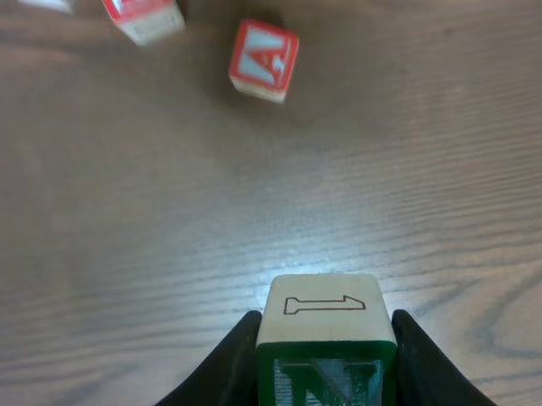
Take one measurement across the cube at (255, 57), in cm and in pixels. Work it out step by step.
Physical size ≈ 3.1 cm
Edges: (233, 52), (293, 68)
Apparent size = √((293 - 233)² + (68 - 52)²) = 62 px
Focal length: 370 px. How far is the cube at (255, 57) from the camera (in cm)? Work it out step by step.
Distance from the camera = focal length × physical size / apparent size = 370 × 3.1 / 62 = 18.5 cm
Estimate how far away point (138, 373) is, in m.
0.225
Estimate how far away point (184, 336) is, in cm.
22.7
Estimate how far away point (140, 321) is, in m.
0.222
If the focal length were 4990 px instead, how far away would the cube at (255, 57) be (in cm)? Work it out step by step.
Distance from the camera = focal length × physical size / apparent size = 4990 × 3.1 / 62 = 249.5 cm
